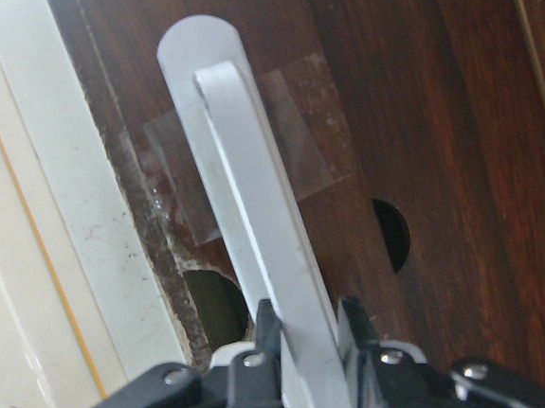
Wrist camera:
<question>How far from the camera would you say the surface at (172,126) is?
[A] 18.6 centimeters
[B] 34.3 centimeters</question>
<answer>[A] 18.6 centimeters</answer>
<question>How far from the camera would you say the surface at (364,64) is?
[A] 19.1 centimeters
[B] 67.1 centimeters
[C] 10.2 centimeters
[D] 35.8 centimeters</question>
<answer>[A] 19.1 centimeters</answer>
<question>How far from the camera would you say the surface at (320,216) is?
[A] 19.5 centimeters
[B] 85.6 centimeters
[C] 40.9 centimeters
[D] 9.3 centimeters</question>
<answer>[A] 19.5 centimeters</answer>
